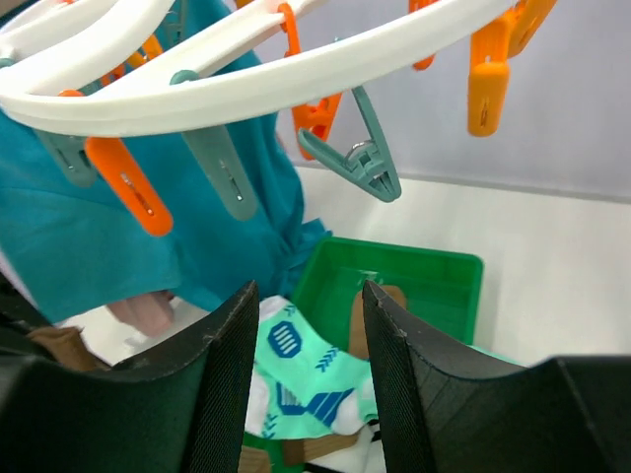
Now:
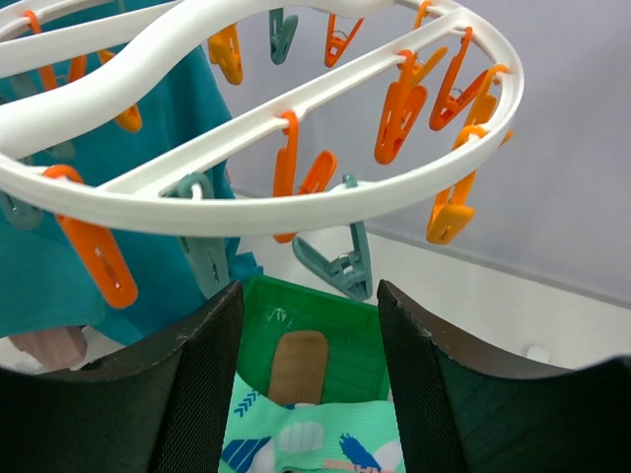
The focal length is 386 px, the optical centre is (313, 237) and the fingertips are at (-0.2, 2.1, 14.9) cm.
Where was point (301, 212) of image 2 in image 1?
[284, 81]
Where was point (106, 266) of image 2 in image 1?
[137, 194]
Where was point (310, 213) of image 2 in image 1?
[295, 81]
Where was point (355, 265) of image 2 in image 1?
[374, 157]
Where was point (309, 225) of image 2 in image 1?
[297, 96]
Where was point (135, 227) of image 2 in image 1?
[137, 128]
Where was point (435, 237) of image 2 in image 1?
[476, 124]
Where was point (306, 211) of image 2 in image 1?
[289, 79]
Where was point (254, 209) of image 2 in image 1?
[238, 84]
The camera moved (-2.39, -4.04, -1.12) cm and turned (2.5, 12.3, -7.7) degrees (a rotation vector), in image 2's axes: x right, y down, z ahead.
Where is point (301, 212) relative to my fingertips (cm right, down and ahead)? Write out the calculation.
Match in image 1: (284, 81)
Lens distortion: small
Without the rotation = (284, 81) rotated by (-2.5, -12.3, 7.7) degrees = (220, 87)
Shift in y = 87 - 212 = -125 px
Pixels from centre = 87 - 237 = -150 px
Depth = (focal length × move down - pixels from centre × move ahead) / shift = (386 × (-4.04) - (-150) × (-1.12)) / (-125) = (-1559.44 - 168) / (-125) = -1727.44 / (-125) = 13.8 cm
Right of the camera = (x - centre x) × depth / focal length = (301 - 313) × 13.8 / 386 = -0.4 cm
Down from the camera = (y - centre y) × depth / focal length = (212 - 237) × 13.8 / 386 = -0.9 cm
Offset = (right, down, depth) - fingertips = (-0.4, -0.9, 13.8) - (-0.2, 2.1, 14.9) = (-0.2, -3.0, -1.1) cm
If I closed now, would that point be between the fingertips? no
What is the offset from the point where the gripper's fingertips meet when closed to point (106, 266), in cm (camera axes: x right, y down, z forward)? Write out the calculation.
Match in image 1: (137, 194)
Lens distortion: small
Without the rotation = (137, 194) rotated by (-2.5, -12.3, 7.7) degrees = (33, 174)
Shift in y = 174 - 266 = -92 px
Pixels from centre = 174 - 237 = -63 px
Depth = (focal length × move down - pixels from centre × move ahead) / shift = (386 × (-4.04) - (-63) × (-1.12)) / (-92) = (-1559.44 - 70.56) / (-92) = -1630 / (-92) = 17.7 cm
Right of the camera = (x - centre x) × depth / focal length = (106 - 313) × 17.7 / 386 = -9.5 cm
Down from the camera = (y - centre y) × depth / focal length = (266 - 237) × 17.7 / 386 = 1.3 cm
Offset = (right, down, depth) - fingertips = (-9.5, 1.3, 17.7) - (-0.2, 2.1, 14.9) = (-9.3, -0.8, 2.8) cm
If I closed now, would that point be between the fingertips? no
